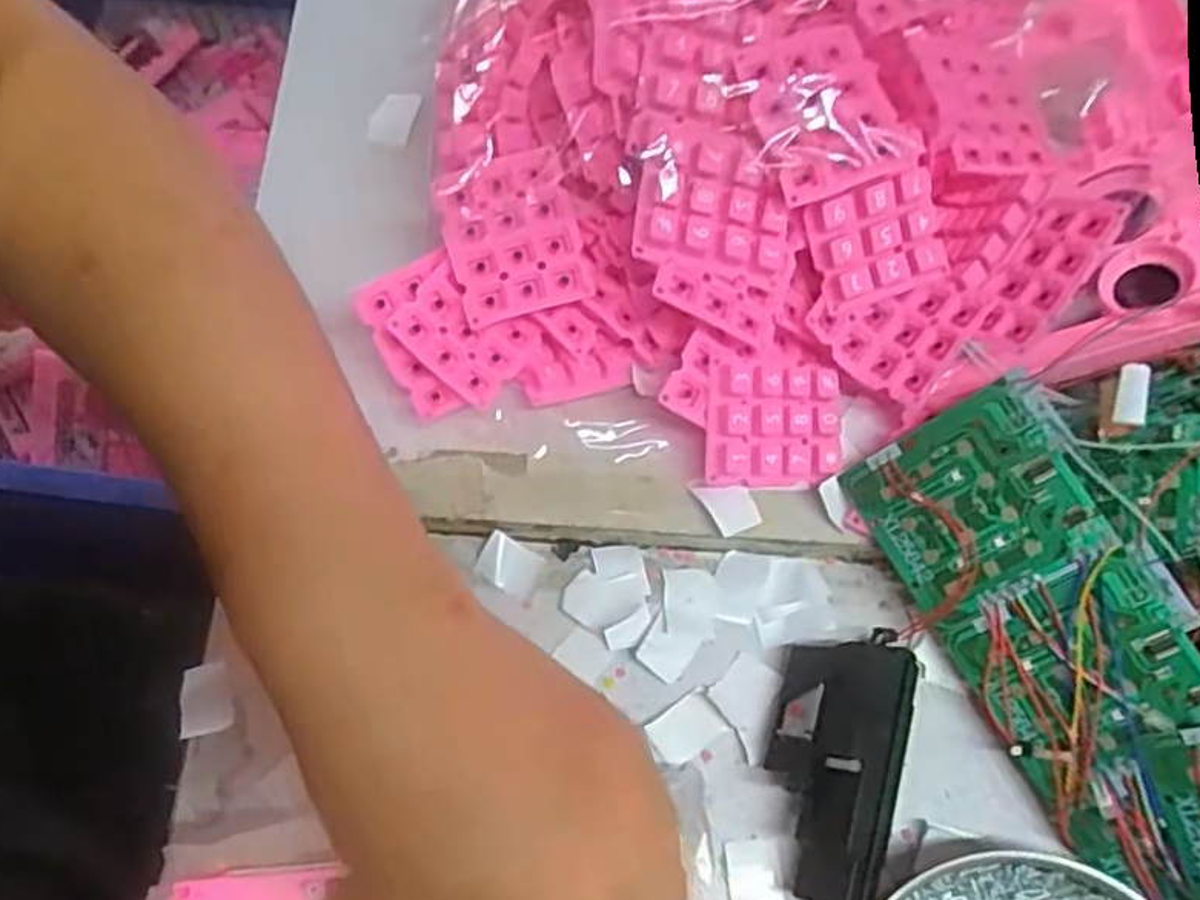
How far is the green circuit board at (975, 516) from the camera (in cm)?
32.5
